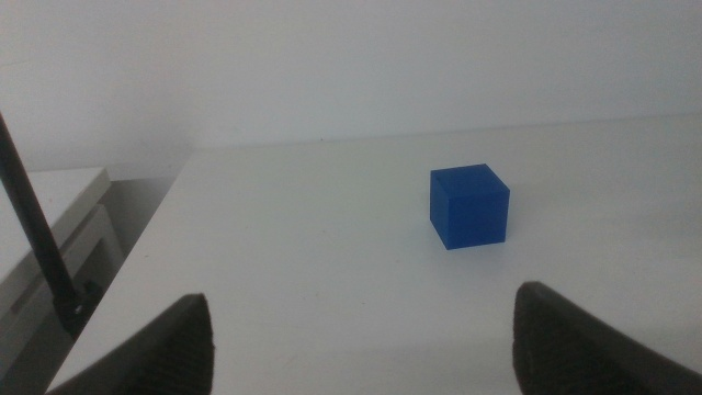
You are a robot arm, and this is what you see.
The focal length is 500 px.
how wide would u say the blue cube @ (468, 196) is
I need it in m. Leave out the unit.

0.069

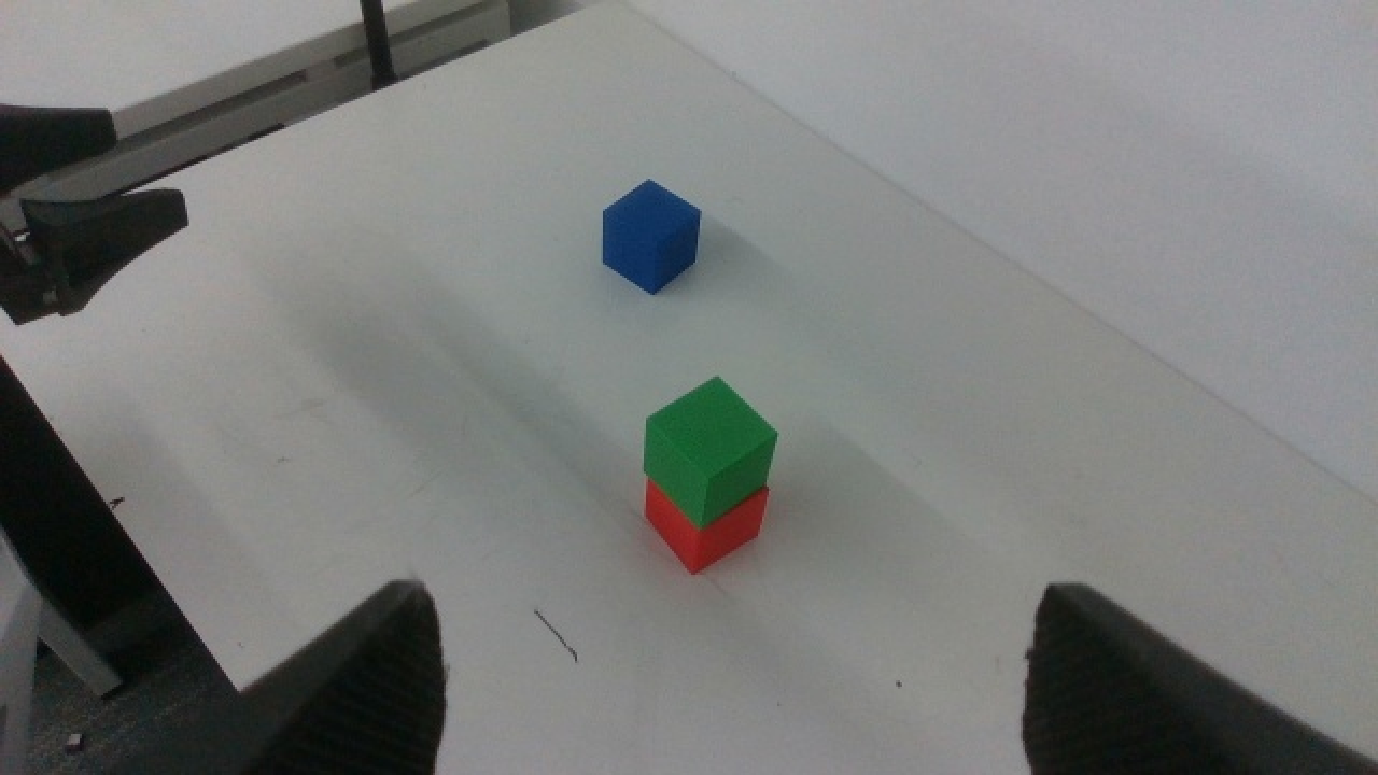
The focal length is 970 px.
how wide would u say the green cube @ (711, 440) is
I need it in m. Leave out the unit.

0.067

